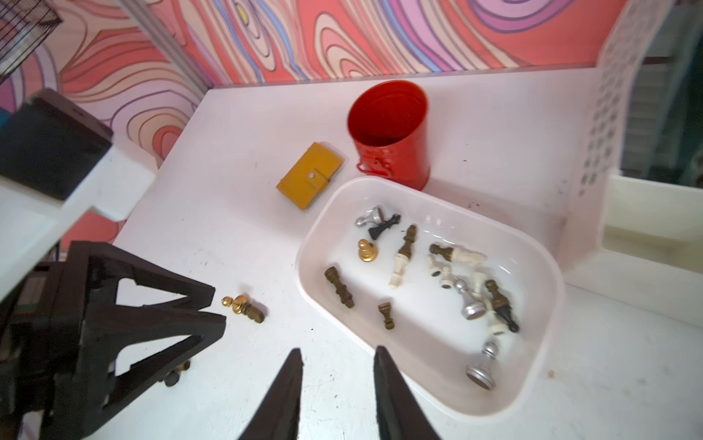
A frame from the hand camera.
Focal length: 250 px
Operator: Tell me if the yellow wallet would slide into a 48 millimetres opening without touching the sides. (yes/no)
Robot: No.
